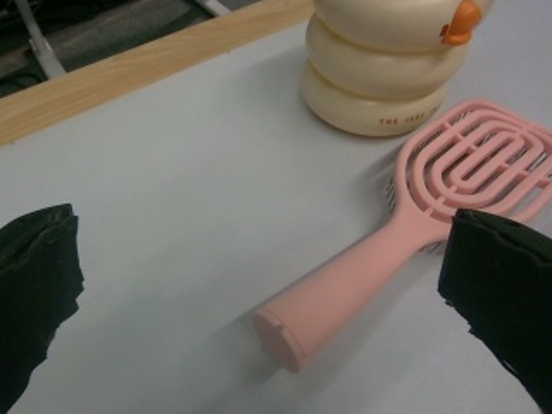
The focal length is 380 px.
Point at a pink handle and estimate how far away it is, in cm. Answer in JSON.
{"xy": [301, 318], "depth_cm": 15.4}
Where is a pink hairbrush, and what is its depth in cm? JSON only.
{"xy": [482, 161], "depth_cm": 21.2}
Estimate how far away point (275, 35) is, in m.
0.356
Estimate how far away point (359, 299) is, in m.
0.169
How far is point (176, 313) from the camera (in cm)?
19.6
